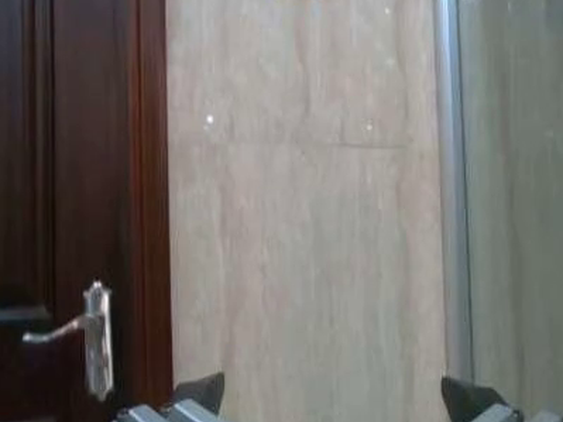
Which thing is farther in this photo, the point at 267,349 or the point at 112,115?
the point at 112,115

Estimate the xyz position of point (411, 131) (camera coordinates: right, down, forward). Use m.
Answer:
(0.245, -0.111, 0.847)

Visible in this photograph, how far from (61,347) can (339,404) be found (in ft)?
1.535

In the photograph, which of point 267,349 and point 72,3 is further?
point 72,3

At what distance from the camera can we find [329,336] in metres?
0.780

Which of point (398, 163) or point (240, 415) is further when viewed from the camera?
point (398, 163)

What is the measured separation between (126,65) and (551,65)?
0.646 meters

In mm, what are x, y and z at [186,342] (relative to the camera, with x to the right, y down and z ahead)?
(-146, 154, 728)

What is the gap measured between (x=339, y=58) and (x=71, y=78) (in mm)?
460

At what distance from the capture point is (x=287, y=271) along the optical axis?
773 mm

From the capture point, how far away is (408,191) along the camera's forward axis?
2.743ft

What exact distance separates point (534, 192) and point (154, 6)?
628 mm

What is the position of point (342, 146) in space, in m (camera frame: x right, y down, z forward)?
(0.110, -0.087, 0.814)

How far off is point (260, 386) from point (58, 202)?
406 mm

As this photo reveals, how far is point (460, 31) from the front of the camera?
0.848 meters

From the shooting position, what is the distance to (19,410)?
75.6cm

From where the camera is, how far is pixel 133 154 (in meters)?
0.722

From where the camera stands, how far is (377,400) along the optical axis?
0.790 metres

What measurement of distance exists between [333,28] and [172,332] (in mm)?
478

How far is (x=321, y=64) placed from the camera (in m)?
0.817

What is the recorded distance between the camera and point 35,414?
761 millimetres
